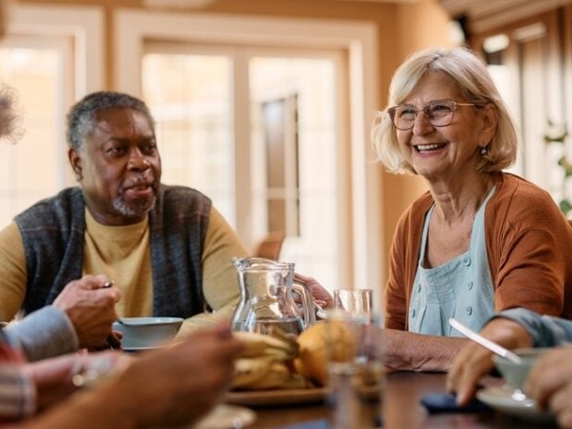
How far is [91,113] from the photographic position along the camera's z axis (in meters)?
2.83

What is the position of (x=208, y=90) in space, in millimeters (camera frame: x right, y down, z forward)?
(-512, -818, 6590)

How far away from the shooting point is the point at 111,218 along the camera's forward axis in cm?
279

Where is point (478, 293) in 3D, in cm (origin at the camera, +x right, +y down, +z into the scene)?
(40, 17, 208)

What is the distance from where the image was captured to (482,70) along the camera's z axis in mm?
2348

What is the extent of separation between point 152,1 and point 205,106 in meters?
0.79

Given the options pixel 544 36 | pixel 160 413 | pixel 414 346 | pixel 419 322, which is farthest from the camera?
pixel 544 36

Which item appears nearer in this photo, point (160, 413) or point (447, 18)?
point (160, 413)

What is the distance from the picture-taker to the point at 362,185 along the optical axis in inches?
266

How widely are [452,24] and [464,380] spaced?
208 inches

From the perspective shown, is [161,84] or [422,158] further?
[161,84]

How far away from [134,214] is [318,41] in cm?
413

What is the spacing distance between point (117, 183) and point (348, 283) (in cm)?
430

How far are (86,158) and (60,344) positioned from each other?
1.35 metres

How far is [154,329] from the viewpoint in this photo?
197cm

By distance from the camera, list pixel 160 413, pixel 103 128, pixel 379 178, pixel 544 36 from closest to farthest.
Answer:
pixel 160 413
pixel 103 128
pixel 544 36
pixel 379 178

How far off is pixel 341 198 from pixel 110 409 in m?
6.07

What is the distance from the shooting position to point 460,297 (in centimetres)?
213

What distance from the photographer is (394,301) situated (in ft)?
7.81

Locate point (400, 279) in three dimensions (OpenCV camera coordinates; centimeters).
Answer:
(27, 16, 238)

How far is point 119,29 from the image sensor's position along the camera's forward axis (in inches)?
243

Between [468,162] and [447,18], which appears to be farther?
[447,18]

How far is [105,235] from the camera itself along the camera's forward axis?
109 inches
